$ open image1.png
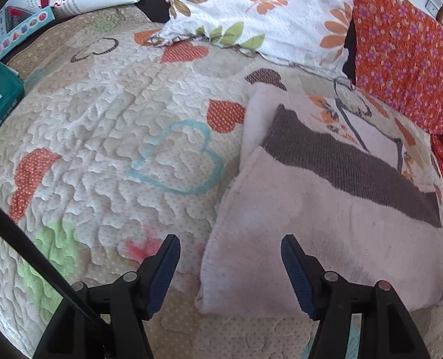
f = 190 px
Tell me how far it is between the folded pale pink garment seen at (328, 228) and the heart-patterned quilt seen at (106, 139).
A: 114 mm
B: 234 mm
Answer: B
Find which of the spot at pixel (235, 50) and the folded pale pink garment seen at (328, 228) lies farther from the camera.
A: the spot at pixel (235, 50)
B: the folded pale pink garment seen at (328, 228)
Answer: A
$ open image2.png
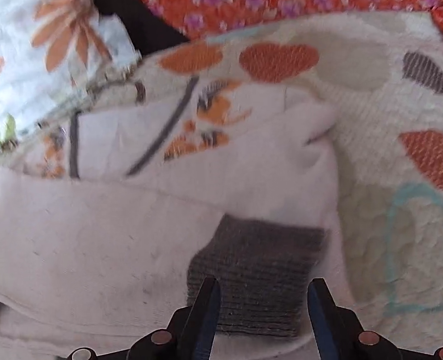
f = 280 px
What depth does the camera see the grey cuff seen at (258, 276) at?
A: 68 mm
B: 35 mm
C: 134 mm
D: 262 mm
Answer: C
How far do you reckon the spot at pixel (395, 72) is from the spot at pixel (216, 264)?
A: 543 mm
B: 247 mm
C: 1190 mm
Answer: B
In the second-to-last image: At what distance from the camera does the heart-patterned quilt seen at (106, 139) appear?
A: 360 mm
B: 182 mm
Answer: B
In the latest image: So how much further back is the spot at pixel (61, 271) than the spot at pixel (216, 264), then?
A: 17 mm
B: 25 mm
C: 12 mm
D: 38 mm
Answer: D
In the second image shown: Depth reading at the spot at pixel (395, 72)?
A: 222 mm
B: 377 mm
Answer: A
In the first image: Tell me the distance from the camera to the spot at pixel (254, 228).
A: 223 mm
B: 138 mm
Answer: B
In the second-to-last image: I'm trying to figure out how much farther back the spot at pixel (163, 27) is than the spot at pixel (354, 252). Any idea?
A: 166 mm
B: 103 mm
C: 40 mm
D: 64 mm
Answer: A
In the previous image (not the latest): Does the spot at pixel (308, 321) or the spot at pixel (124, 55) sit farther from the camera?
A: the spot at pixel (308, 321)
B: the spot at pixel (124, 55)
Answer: B
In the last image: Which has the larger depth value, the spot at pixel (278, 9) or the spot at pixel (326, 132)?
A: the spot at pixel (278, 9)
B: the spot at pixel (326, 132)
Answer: A
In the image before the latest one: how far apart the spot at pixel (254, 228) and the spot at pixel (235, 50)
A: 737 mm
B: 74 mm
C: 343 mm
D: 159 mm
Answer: C
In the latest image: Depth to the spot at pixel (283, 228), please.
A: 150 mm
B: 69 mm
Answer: A
